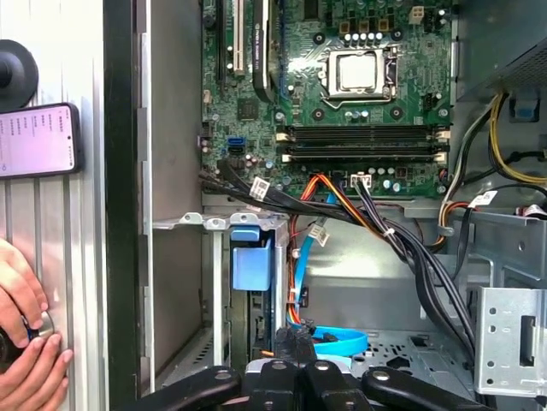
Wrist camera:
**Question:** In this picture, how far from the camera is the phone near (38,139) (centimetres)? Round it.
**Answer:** 39 centimeters

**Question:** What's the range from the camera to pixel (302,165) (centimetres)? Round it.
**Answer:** 34 centimeters

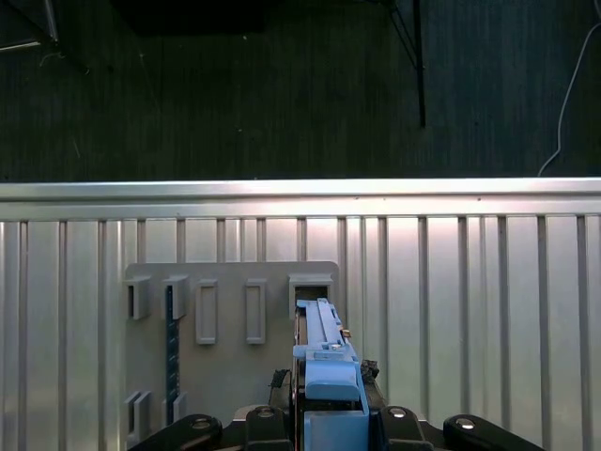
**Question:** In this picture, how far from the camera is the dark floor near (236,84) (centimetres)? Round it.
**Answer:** 119 centimeters

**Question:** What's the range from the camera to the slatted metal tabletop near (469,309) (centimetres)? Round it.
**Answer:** 36 centimeters

